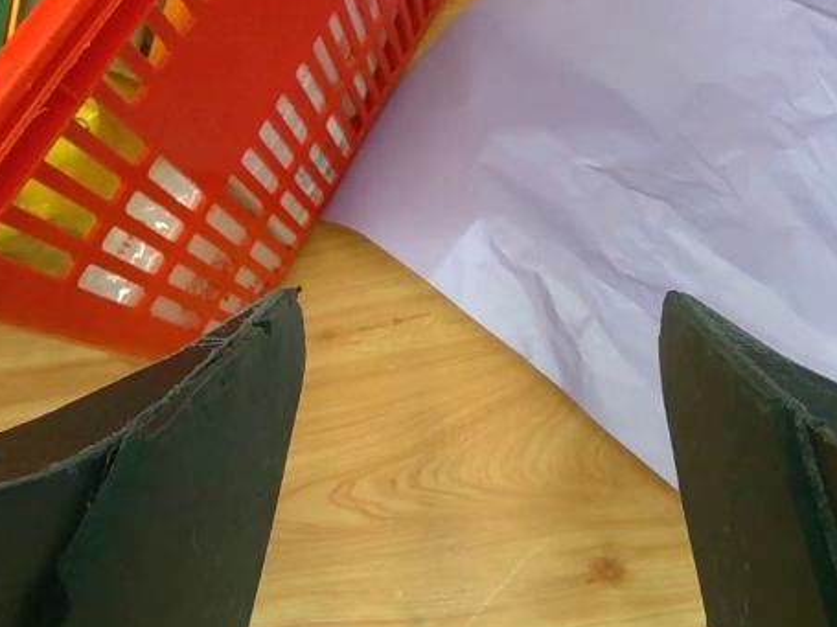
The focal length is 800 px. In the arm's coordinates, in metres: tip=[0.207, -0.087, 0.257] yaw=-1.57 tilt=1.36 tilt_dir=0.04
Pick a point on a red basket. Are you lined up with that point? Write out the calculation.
Red basket: at (102, 210)
Going straight down, the gripper lands at: (571, 488)
Offset right in the picture ≈ -0.143 m
Offset up in the picture ≈ 0.068 m
Picture right, in the arm's axes = (cos(yaw), sin(yaw)) = (cos(-1.57), sin(-1.57)) = (0.001, -1.000)
Picture up, in the arm's axes = (-sin(yaw), cos(yaw)) = (1.000, 0.001)
Move = offset right × picture right + offset up × picture up = -0.143 × (0.001, -1.000) + 0.068 × (1.000, 0.001) = (0.068, 0.143) m
Target = tip + move = (0.207, -0.087) + (0.068, 0.143) = (0.275, 0.056) m
Length of the move = √(0.068² + 0.143²) = 0.158 m
Lined up (within 0.02 m)? 0.158 ≥ 0.02, so no
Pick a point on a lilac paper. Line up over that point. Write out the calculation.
Lilac paper: at (665, 127)
Going straight down, the gripper lands at: (571, 488)
Offset right in the picture ≈ 0.060 m
Offset up in the picture ≈ 0.187 m
Picture right, in the arm's axes = (cos(yaw), sin(yaw)) = (cos(-1.57), sin(-1.57)) = (0.001, -1.000)
Picture up, in the arm's axes = (-sin(yaw), cos(yaw)) = (1.000, 0.001)
Move = offset right × picture right + offset up × picture up = 0.060 × (0.001, -1.000) + 0.187 × (1.000, 0.001) = (0.187, -0.060) m
Target = tip + move = (0.207, -0.087) + (0.187, -0.060) = (0.394, -0.147) m
Length of the move = √(0.187² + (-0.060)²) = 0.196 m
Lined up before the move (within 0.02 m)? 0.196 ≥ 0.02, so no
